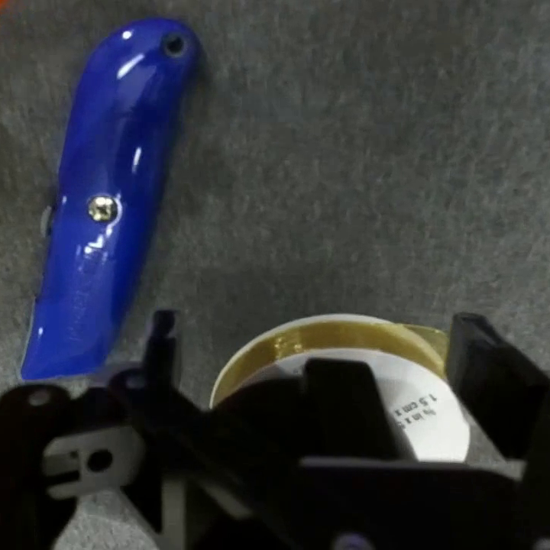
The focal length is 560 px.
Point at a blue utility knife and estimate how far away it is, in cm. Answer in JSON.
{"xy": [134, 82], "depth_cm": 16.1}
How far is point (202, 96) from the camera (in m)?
0.173
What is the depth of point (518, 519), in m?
0.073
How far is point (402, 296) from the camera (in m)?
0.209
